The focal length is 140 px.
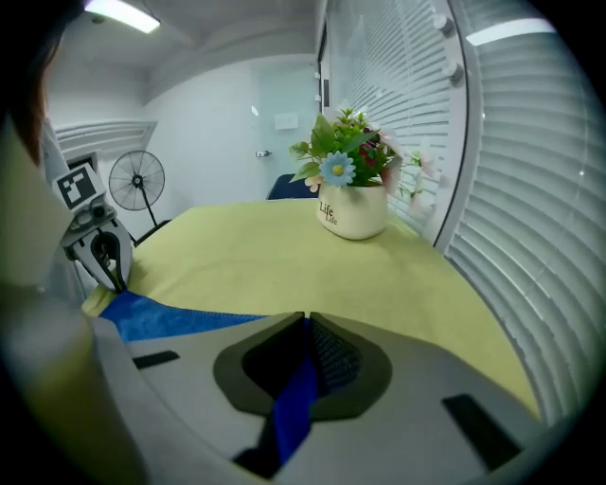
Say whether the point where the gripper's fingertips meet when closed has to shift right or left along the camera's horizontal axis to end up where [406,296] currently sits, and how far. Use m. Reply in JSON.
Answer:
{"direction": "right", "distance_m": 0.111}

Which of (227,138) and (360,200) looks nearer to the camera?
(360,200)

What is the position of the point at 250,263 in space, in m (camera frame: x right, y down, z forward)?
(-0.070, 0.028, 0.175)

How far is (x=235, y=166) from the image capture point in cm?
186.5

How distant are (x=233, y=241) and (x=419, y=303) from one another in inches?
10.41

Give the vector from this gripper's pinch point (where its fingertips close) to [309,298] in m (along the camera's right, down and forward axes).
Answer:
(0.010, 0.001, 0.025)

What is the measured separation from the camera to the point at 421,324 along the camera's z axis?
98 mm

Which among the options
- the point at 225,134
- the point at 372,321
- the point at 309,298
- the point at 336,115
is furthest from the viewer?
the point at 225,134

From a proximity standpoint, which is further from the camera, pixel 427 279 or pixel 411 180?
pixel 411 180

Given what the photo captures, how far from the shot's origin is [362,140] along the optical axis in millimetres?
139

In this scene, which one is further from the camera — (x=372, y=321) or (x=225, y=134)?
(x=225, y=134)

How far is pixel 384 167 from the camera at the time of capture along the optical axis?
0.18 m

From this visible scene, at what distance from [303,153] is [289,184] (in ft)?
2.21

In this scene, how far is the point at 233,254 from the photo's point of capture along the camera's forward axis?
0.19 meters

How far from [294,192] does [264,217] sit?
0.56 metres

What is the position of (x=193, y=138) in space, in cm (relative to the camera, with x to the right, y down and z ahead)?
(-171.5, -157.7, 157.6)

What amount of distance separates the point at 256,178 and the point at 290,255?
7.093 ft

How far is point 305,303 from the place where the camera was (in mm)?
127

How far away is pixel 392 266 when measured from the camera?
0.538 feet

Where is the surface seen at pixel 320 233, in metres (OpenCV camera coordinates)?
(0.024, -0.014, 0.235)

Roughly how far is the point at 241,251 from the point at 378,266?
185mm

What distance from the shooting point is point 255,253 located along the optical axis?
0.633 feet

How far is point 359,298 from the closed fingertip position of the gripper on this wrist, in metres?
0.06

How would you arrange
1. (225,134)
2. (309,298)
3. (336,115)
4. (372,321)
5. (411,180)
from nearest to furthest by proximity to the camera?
(372,321) → (309,298) → (336,115) → (411,180) → (225,134)

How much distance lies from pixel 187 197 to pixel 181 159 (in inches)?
25.86

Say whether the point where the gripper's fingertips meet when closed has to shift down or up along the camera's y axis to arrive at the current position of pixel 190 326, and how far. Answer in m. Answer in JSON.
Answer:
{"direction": "down", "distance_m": 0.024}

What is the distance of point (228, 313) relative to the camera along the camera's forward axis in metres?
0.12
